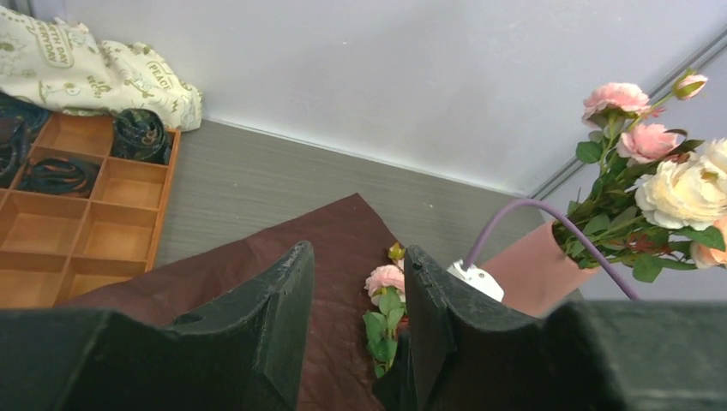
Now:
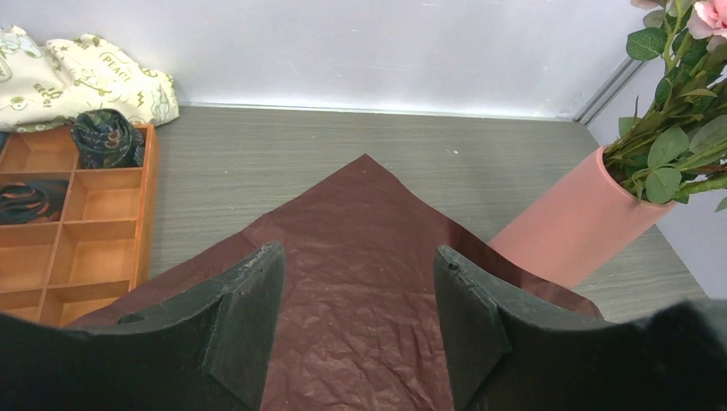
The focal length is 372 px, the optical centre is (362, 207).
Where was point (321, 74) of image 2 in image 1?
[331, 118]
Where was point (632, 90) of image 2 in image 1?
[576, 182]
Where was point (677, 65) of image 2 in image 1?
[608, 171]
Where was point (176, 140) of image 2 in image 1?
[194, 148]
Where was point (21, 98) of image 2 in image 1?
[73, 85]
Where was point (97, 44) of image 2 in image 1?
[146, 53]
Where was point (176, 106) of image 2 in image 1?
[199, 118]
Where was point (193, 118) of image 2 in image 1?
[211, 132]
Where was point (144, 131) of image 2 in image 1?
[172, 135]
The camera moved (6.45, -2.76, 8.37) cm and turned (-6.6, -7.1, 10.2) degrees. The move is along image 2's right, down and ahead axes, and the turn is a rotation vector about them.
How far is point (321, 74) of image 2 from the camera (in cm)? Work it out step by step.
Match in image 1: (331, 118)
Lens distortion: small
With the camera's turn undone = (331, 118) rotated by (6.6, 7.1, -10.2) degrees = (357, 75)
Shift in x = 357 − 321 = 36 px
Pixels from centre = 357 − 362 = -5 px
Depth = (focal length × move right − pixels from centre × move ahead) / shift = (372 × 6.45 − (-5) × 8.37) / 36 = (2399.4 − (-41.85)) / 36 = 2441.25 / 36 = 67.8 cm
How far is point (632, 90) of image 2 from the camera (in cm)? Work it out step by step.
Match in image 1: (576, 182)
Lens distortion: small
With the camera's turn undone = (576, 182) rotated by (6.6, 7.1, -10.2) degrees = (635, 88)
Shift in x = 635 − 632 = 3 px, too small to triangulate
Depth by eye ≈ 81.2 cm
